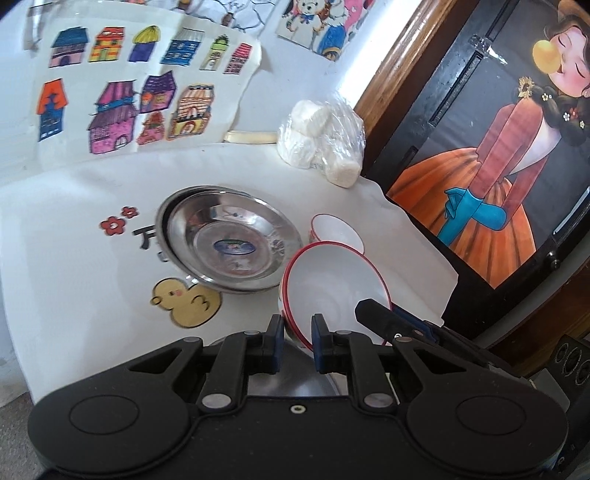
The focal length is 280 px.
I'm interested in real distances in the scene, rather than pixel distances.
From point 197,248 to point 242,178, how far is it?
0.645 feet

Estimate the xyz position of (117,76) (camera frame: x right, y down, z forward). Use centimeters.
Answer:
(-23.2, -21.8, 25.9)

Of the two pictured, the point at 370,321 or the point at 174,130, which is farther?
the point at 174,130

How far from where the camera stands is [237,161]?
0.483 meters

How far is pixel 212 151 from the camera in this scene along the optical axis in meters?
0.462

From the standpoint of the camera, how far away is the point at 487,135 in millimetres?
702

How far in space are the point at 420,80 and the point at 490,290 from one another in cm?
83.1

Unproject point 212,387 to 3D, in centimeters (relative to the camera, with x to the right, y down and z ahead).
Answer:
(-2.2, 3.8, 6.2)

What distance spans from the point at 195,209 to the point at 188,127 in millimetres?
205

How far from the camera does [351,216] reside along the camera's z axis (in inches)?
21.00

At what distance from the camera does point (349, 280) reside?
0.643ft

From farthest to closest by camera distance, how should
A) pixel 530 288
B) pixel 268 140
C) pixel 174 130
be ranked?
pixel 530 288 > pixel 268 140 > pixel 174 130

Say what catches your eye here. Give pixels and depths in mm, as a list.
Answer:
- white table cover (73, 259): 213 mm

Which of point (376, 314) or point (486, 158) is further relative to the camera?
point (486, 158)

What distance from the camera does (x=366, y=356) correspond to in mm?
80

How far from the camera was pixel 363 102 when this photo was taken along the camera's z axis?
0.668m

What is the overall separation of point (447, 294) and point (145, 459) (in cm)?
58.7

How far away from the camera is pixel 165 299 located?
24.2cm
